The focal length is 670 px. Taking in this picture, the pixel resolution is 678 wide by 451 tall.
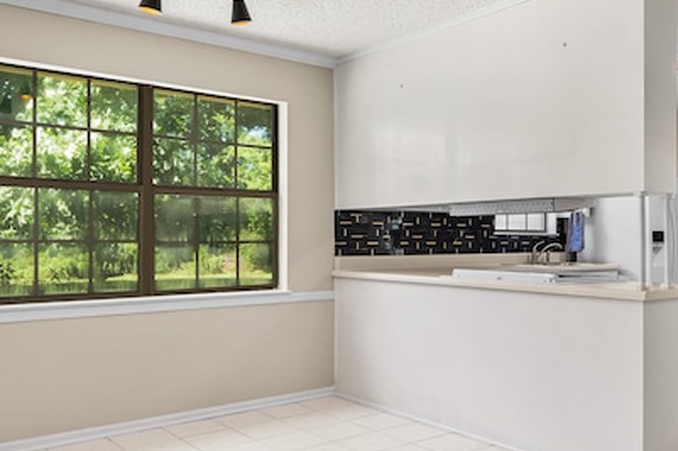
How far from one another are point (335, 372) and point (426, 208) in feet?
4.91

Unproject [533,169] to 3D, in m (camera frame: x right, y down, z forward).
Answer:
(1.12, -0.32, 3.74)

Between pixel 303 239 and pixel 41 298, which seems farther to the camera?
pixel 303 239

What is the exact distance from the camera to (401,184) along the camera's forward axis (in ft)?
15.7

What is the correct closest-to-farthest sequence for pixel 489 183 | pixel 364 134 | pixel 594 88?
pixel 594 88 → pixel 489 183 → pixel 364 134

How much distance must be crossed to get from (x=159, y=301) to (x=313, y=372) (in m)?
1.35

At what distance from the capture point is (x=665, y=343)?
3174 mm

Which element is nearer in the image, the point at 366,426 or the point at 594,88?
the point at 594,88

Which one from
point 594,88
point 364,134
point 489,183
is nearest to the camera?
point 594,88

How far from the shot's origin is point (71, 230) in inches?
172

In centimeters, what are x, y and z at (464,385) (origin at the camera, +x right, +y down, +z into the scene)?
(79, 101, 410)

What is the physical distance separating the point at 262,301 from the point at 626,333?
271 cm

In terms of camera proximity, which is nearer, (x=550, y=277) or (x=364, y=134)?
(x=550, y=277)

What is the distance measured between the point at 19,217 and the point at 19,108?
65 centimetres

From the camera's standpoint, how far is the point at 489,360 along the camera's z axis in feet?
12.9

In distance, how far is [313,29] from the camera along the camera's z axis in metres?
4.63

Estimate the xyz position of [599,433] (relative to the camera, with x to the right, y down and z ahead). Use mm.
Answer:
(1337, 1071, 3273)

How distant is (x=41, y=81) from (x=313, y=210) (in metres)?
2.01

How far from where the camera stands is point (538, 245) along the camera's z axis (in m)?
6.23

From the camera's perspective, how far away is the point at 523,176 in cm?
381

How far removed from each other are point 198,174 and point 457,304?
2054 mm

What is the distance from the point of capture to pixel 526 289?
12.0ft

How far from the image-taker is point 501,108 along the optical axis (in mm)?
3962
